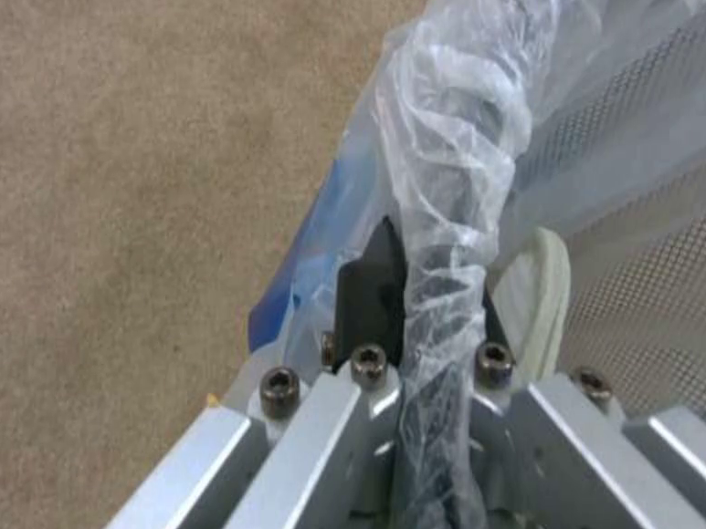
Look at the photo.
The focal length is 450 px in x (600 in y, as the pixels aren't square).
Q: Estimate how far from the lens the spot at pixel (689, 244) is. Give it in metres.
A: 0.182 m.
Q: What's the camera depth reading for the spot at pixel (110, 31)? Give it in metres.
A: 0.497 m.
Q: How far away does the spot at pixel (79, 289) sit from the point where this was shot? Give it in metres.
A: 0.401 m.
